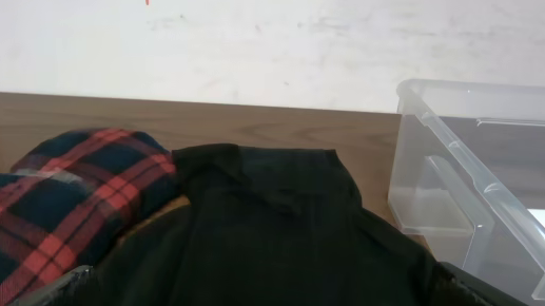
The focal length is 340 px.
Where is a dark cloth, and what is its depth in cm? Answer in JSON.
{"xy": [270, 267], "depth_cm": 25.7}
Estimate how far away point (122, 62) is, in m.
0.57
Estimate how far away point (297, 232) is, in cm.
28.5
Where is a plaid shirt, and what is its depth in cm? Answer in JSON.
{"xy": [28, 223], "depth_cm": 25.1}
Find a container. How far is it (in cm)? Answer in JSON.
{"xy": [490, 191], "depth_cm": 20.1}
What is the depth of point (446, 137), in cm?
24.9
